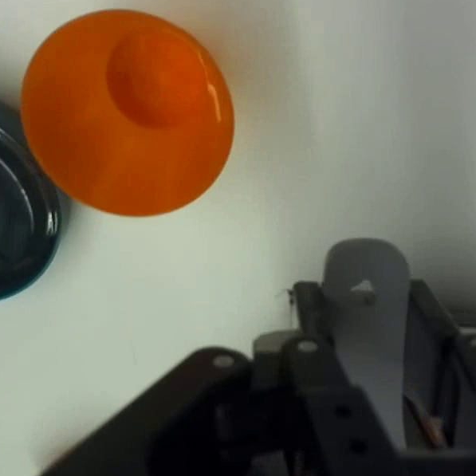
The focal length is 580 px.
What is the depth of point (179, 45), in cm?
27.3
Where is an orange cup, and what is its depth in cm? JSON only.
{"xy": [124, 93], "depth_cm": 29.0}
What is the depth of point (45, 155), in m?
0.23
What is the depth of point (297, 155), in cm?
31.3
